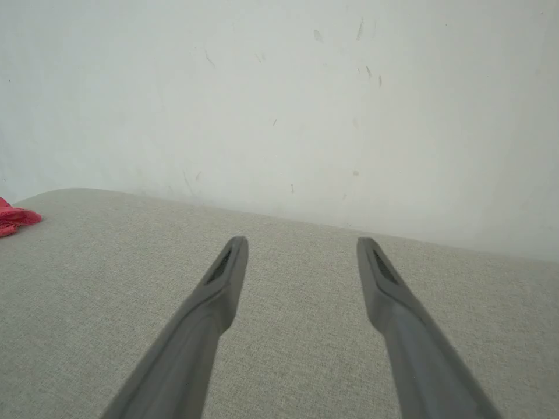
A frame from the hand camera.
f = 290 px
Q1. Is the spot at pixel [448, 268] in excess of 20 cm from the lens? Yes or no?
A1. yes

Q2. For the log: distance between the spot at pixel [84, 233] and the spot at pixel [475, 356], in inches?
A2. Looks like 19.2 in.

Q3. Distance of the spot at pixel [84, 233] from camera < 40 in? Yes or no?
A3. yes

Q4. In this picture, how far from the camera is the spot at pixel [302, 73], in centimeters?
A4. Roughly 45.8 cm from the viewpoint.

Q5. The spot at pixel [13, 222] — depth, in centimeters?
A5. 44.9 cm or so.

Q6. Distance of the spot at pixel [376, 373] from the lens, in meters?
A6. Its depth is about 0.211 m.

